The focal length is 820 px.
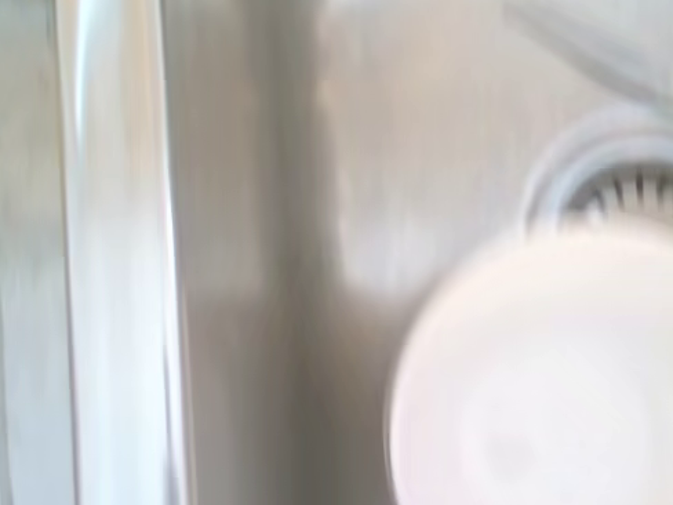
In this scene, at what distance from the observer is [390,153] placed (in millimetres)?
424

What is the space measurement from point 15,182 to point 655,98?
333mm

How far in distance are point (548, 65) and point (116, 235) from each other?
0.897ft

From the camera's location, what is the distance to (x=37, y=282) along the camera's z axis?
1.457ft

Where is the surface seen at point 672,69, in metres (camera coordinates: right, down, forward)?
(0.168, -0.091, 0.405)

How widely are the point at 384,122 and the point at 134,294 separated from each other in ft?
0.77

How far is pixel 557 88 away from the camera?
1.365 ft

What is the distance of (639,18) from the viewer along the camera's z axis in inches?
16.02

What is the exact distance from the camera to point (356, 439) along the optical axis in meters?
0.42

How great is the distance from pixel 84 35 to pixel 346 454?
0.26 meters

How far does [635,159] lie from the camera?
1.339ft

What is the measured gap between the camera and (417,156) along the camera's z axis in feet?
1.39

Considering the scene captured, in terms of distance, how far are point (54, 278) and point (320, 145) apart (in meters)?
0.15

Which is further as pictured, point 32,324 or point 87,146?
point 32,324

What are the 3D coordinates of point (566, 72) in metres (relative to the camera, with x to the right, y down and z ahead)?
(0.117, -0.092, 0.416)

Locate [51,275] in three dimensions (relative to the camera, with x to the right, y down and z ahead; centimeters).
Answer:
(-14.8, 1.2, 44.4)

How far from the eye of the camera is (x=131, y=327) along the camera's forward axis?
0.22m

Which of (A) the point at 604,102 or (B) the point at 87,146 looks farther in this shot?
(A) the point at 604,102

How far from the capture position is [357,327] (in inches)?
16.67

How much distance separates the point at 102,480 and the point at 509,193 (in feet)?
0.87
